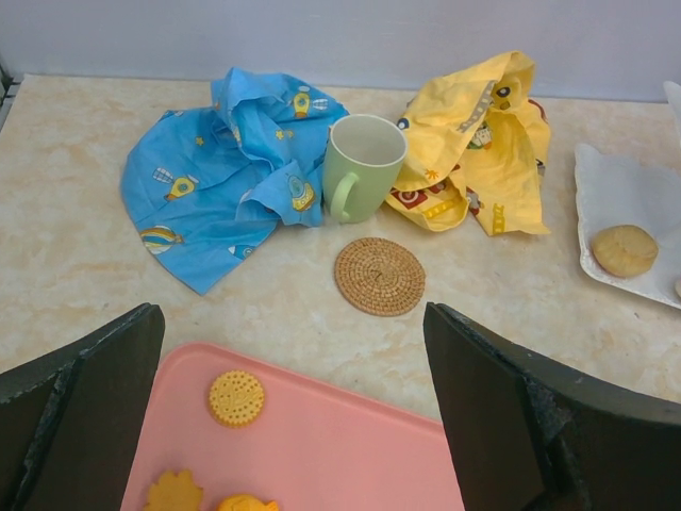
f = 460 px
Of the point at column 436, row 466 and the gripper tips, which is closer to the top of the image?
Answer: The gripper tips are closer to the top edge than the point at column 436, row 466.
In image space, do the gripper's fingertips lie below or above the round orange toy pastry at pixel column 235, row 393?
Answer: The gripper's fingertips appear above the round orange toy pastry at pixel column 235, row 393 in the shot.
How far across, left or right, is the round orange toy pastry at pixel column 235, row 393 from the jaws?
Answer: Centering the tool tip on the round orange toy pastry at pixel column 235, row 393 calls for a sideways translation of 1.9 inches left.
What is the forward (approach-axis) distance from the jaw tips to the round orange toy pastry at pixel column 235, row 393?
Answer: Projected onto the approach axis, the distance from the fingertips to the round orange toy pastry at pixel column 235, row 393 comes to 3.2 inches.
